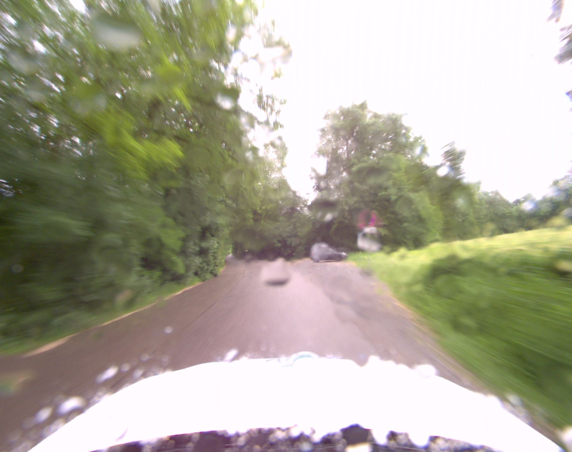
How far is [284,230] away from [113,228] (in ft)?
117

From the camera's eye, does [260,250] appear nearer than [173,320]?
No

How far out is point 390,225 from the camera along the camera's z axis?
129 feet

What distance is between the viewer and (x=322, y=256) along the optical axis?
30.3m

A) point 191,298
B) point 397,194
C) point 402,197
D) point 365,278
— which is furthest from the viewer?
point 397,194

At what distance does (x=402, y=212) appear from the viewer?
35.9 meters

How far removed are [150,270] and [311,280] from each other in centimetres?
681

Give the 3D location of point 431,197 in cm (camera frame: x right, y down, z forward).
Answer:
(419, -80, 869)

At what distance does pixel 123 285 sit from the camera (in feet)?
24.9

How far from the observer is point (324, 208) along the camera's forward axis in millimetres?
36443

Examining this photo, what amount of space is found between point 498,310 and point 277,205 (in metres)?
43.7

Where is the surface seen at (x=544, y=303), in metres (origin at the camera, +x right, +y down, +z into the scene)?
(3.90, 1.16, 4.47)

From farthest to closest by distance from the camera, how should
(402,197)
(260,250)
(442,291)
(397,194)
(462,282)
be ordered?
(260,250)
(397,194)
(402,197)
(442,291)
(462,282)

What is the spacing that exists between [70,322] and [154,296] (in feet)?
14.6

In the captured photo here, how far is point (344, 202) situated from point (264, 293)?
2623 cm

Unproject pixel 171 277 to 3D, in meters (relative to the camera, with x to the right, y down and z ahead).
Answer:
(-5.38, 2.41, 14.00)

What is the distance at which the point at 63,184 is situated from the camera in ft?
17.5

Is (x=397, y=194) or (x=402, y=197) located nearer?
(x=402, y=197)

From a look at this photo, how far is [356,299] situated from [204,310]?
4.19m

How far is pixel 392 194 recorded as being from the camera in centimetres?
3542

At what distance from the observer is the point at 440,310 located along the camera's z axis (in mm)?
6331

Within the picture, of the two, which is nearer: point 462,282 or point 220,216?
point 462,282

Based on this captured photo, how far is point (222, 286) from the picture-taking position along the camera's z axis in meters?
13.5
